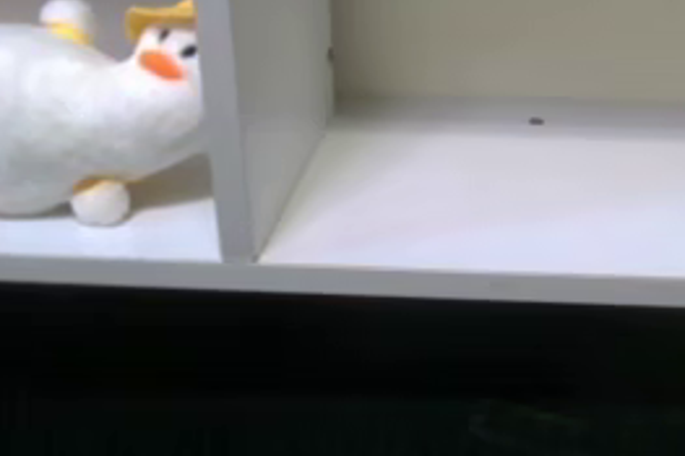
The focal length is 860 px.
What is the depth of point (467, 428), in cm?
37.2
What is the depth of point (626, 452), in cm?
35.8
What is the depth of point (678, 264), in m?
0.325
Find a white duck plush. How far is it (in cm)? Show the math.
Position in the image: (63, 123)
Edge pixels: (4, 212), (10, 24)
Apparent span = √((10 − 4)² + (212 − 24)²) = 188 px
Actual span ≈ 7.8 cm
Distance = focal length × actual span / apparent span = 860 × 7.8 / 188 = 35.7 cm
